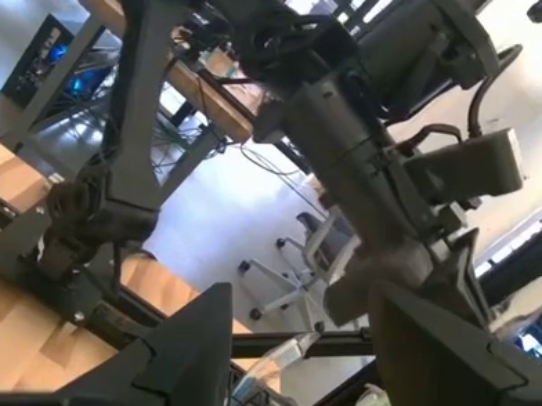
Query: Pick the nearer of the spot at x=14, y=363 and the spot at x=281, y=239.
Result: The spot at x=14, y=363
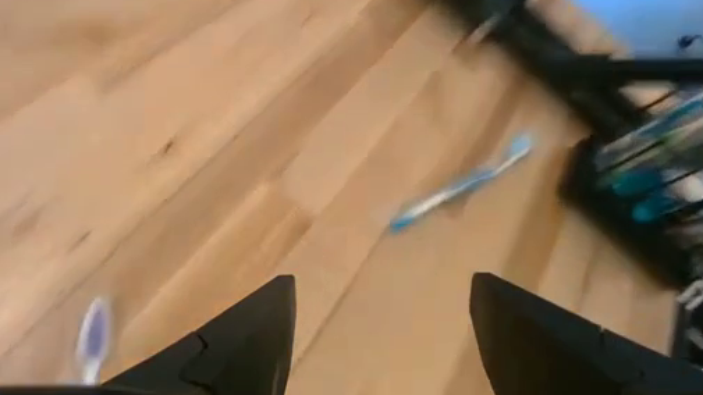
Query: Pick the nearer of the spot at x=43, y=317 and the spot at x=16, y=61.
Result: The spot at x=43, y=317
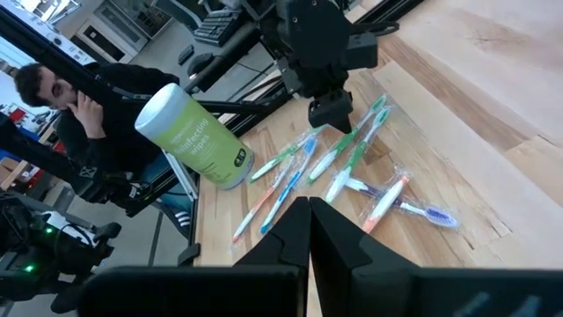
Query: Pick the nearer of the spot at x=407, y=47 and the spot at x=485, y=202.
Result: The spot at x=485, y=202
